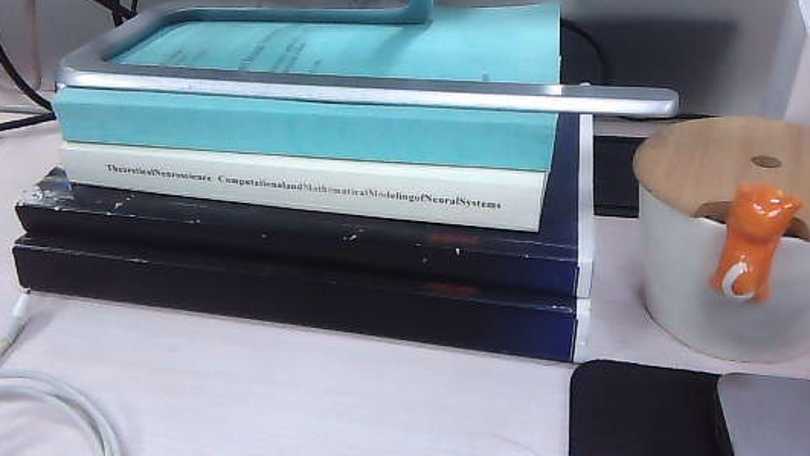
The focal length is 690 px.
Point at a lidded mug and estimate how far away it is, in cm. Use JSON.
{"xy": [746, 238], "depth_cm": 26.1}
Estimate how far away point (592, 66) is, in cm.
51.6
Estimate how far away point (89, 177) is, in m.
0.376
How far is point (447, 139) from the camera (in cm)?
32.9
